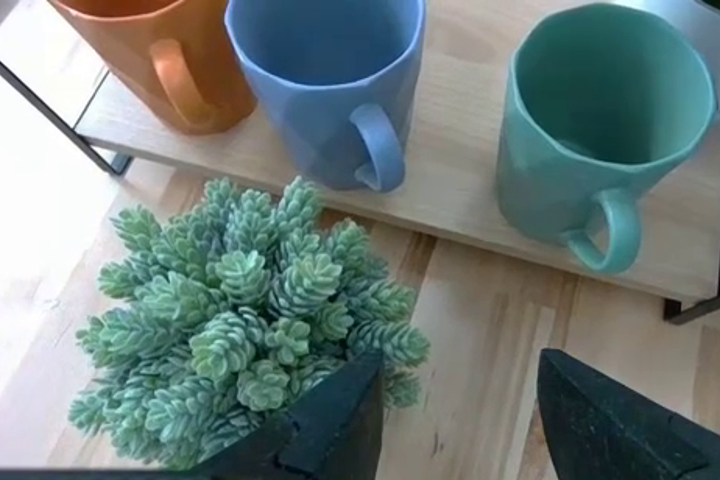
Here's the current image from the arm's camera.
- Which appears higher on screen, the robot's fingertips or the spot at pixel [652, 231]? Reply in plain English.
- In the photo, the spot at pixel [652, 231] appears higher than the robot's fingertips.
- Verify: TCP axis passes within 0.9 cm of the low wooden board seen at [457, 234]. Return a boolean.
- False
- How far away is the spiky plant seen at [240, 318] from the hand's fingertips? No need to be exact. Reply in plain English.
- The Euclidean distance from the gripper fingertips to the spiky plant seen at [240, 318] is 11 cm.
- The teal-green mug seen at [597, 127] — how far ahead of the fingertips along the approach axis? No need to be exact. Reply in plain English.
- Along the gripper's pointing direction, the teal-green mug seen at [597, 127] lies ahead of the fingertips by 20 cm.
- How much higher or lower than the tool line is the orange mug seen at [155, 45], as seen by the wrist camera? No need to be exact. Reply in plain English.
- Measured in the wrist cam image, the orange mug seen at [155, 45]'s vertical distance from the end effector's aim line is 8 cm up.
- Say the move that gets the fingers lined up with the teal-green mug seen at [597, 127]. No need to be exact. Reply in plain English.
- Pointing the fingers straight at the teal-green mug seen at [597, 127] calls for a shift of 9 cm right and 4 cm up.
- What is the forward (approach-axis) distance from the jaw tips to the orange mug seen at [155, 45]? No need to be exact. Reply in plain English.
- The orange mug seen at [155, 45] lies ahead of the gripper tips, along the gripper axis, by 16 cm.
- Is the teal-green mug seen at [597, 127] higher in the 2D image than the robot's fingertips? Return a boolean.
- True.
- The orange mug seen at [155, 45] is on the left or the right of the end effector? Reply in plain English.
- The lateral correction needed for the orange mug seen at [155, 45] is to the left.
